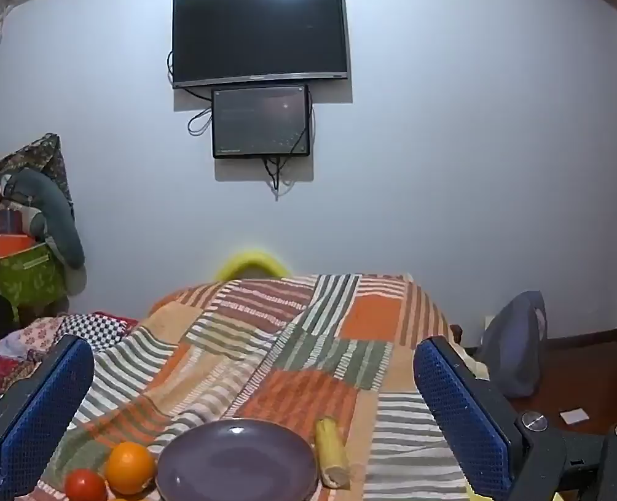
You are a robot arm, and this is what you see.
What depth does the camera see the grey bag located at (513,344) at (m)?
1.386 m
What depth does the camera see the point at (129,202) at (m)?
1.600 m
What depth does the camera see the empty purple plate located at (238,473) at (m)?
0.399 m
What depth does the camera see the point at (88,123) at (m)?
1.516 m
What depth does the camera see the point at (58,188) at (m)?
1.521 m
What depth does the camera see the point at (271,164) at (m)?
1.546 m
